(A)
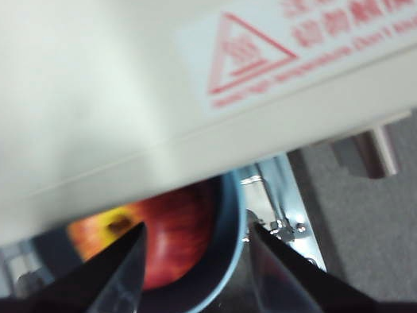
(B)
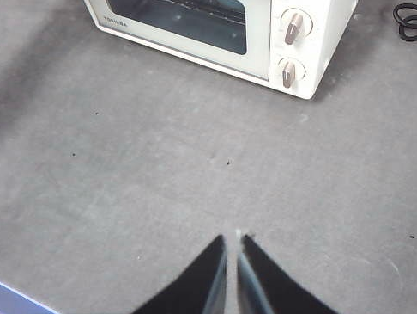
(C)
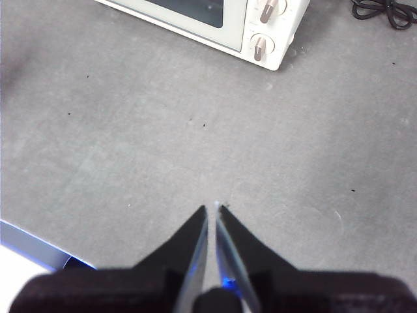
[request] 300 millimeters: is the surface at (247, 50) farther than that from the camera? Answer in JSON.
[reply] {"value": true}
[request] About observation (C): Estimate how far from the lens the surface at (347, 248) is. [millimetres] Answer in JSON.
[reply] {"value_mm": 417}
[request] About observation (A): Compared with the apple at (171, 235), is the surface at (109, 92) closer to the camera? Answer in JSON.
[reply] {"value": true}
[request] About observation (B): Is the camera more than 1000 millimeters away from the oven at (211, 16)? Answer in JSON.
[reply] {"value": false}
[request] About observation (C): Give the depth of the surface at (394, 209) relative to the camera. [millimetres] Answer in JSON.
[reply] {"value_mm": 435}
